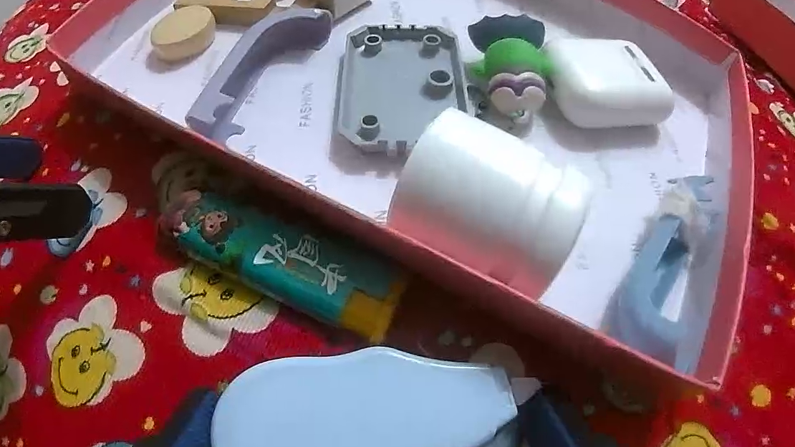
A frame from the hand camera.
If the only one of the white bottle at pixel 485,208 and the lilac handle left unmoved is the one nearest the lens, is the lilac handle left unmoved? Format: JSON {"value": "no"}
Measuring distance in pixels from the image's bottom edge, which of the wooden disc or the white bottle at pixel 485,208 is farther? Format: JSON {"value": "the wooden disc"}
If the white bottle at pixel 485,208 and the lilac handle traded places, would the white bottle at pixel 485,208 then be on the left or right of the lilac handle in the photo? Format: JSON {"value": "left"}
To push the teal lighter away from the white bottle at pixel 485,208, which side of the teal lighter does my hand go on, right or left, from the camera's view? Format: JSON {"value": "right"}
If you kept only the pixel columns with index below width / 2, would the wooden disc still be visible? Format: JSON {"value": "yes"}
